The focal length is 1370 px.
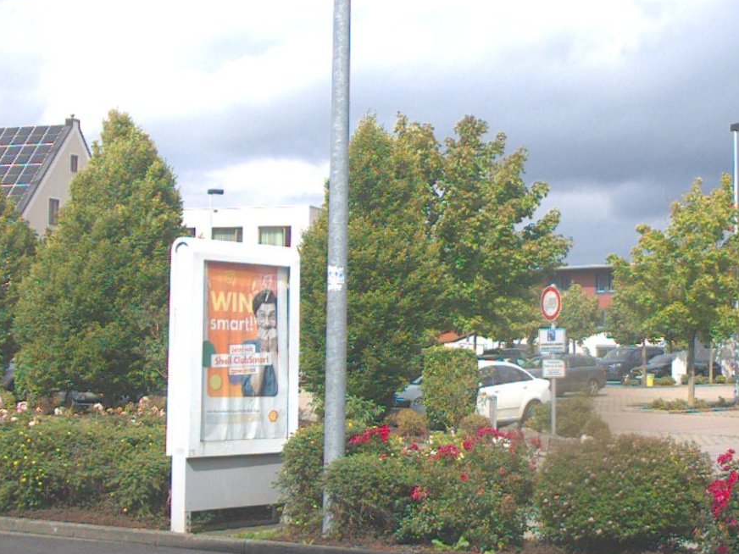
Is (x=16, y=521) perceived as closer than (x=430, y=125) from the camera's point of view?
Yes

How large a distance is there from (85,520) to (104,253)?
19.6 meters

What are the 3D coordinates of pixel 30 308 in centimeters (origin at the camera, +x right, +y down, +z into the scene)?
(-825, 74, 3379)

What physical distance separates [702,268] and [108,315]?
16330 mm

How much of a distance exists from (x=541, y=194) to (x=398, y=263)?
6195 mm

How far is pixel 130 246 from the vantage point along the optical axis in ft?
107

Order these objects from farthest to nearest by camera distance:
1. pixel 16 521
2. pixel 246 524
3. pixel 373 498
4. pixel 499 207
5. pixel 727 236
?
pixel 727 236 → pixel 499 207 → pixel 246 524 → pixel 16 521 → pixel 373 498

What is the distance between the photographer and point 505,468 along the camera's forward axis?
1084cm

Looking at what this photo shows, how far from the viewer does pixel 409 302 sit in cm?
2650

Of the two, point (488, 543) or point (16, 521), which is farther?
point (16, 521)

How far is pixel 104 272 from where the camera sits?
32.3 meters

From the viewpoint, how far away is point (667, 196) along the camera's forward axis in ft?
132

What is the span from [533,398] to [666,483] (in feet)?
66.2

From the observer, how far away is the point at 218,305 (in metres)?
13.3

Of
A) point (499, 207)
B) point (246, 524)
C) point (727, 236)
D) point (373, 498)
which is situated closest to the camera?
point (373, 498)

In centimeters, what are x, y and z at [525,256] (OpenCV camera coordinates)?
(347, -44, 3045)

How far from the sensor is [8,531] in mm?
12966

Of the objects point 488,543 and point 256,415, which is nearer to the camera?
point 488,543

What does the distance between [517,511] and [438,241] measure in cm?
1956

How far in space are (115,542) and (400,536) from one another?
8.38ft

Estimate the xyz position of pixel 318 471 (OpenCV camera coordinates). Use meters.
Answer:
(-0.48, 1.71, 12.61)

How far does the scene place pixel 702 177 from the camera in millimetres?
38373

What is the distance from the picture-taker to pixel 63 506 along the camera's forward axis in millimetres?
13507
